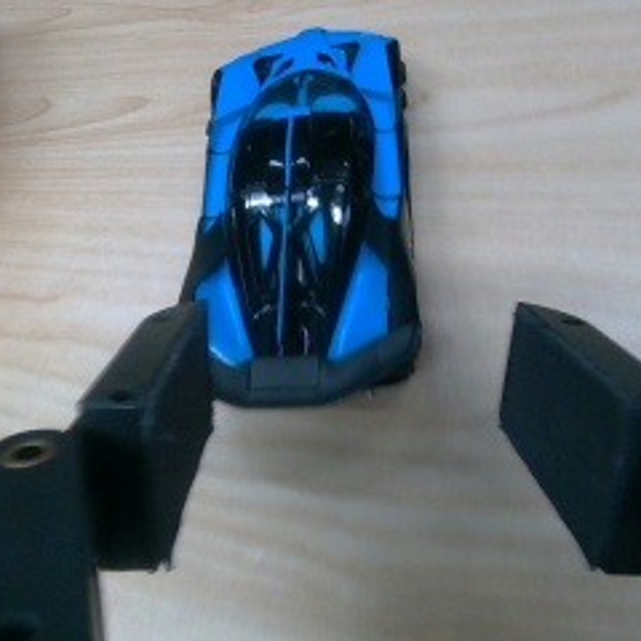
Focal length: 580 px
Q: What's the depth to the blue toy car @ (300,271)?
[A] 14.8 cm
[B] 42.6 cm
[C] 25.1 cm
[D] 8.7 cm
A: [A] 14.8 cm
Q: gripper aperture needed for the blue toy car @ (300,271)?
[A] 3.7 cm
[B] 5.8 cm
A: [B] 5.8 cm
